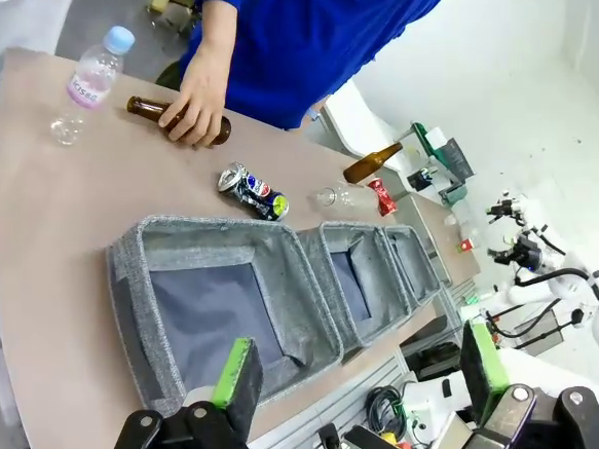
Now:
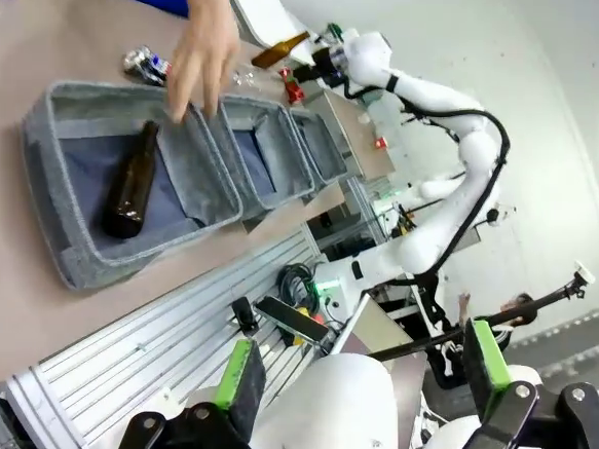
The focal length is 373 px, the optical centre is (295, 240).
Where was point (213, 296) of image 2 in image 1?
[301, 424]
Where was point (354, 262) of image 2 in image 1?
[445, 380]
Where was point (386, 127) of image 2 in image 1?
[471, 227]
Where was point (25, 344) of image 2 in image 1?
out of view
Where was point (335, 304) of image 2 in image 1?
[422, 426]
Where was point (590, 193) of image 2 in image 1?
out of view
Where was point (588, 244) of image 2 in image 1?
out of view
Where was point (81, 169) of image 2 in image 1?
[173, 305]
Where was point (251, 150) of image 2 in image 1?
[346, 272]
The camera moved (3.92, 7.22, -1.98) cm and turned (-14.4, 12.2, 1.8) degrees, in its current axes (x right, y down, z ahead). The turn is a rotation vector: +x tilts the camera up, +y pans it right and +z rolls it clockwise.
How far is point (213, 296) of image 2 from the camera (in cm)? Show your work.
Match in image 1: (301, 424)
Lens distortion: too large to triangulate
Depth by eye ≈ 78.1 cm
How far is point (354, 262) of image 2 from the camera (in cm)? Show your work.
Match in image 1: (445, 380)
Lens distortion: too large to triangulate
Depth by eye ≈ 109.4 cm
